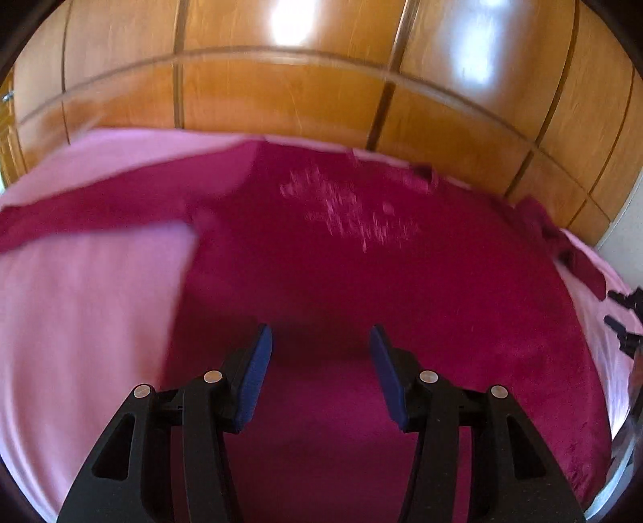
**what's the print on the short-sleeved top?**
it's long-sleeved, with a faint pale pink design

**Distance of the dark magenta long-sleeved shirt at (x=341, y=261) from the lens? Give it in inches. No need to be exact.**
7

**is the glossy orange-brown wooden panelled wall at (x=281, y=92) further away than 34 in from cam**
no

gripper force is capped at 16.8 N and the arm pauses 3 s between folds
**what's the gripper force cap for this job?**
the gripper force is capped at 16.8 N.

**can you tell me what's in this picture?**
a dark magenta long-sleeved top is spread out on a pink sheet in front of a glossy wooden panelled surface, with black gripper jaws reaching in from the bottom.

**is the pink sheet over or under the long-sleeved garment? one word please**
under

